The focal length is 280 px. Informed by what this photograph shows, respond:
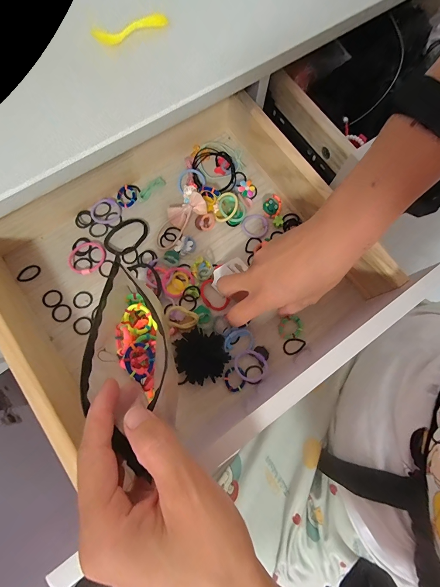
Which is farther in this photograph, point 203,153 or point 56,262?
point 203,153

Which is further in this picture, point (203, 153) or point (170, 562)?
point (203, 153)

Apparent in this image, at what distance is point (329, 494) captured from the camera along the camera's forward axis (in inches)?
14.96

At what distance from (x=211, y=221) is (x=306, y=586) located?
49.8cm

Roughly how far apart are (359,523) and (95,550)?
0.356m

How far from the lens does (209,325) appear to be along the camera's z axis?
1.022ft

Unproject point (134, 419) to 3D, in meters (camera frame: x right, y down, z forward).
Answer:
(-0.049, 0.072, 0.161)

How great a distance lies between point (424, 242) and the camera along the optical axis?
736mm

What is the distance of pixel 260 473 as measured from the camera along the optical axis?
40.8cm

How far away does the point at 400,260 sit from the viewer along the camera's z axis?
0.811 metres

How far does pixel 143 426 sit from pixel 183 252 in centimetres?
21.5

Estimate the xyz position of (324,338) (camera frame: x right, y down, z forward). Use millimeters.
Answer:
(117, 51, 316)

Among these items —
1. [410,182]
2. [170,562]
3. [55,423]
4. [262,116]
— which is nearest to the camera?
[170,562]

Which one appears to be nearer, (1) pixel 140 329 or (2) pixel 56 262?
(1) pixel 140 329

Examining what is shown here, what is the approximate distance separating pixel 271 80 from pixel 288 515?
551mm

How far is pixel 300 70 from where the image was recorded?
35.6 centimetres

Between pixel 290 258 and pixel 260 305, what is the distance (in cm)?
5.0

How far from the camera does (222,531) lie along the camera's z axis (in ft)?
0.457

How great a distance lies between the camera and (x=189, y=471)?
0.144m

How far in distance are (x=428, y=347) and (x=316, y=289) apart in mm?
205

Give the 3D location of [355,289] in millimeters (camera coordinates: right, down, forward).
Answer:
(157, -4, 326)

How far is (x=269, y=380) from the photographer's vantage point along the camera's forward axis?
306 mm

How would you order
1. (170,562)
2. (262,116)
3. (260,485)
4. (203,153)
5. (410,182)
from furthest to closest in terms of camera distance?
(260,485)
(203,153)
(262,116)
(410,182)
(170,562)
